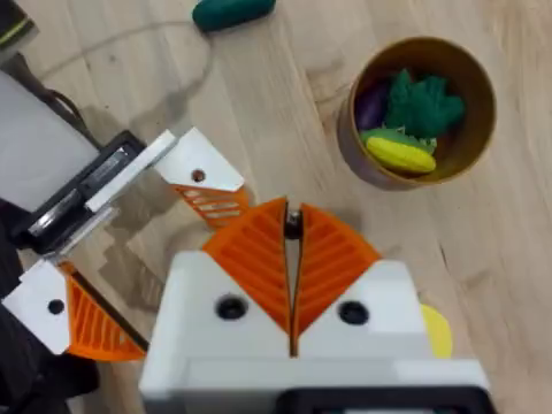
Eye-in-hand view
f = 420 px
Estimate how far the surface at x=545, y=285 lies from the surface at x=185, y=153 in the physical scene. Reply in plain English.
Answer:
My estimate is 45.4 centimeters.
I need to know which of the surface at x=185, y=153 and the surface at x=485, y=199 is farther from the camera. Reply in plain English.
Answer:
That would be the surface at x=485, y=199.
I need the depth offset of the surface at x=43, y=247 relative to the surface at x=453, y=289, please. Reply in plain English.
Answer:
Approximately -20.7 centimeters.
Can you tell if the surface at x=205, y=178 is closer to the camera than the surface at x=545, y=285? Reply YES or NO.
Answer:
YES
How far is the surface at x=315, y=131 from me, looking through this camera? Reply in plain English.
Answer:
Looks like 47.6 centimeters.
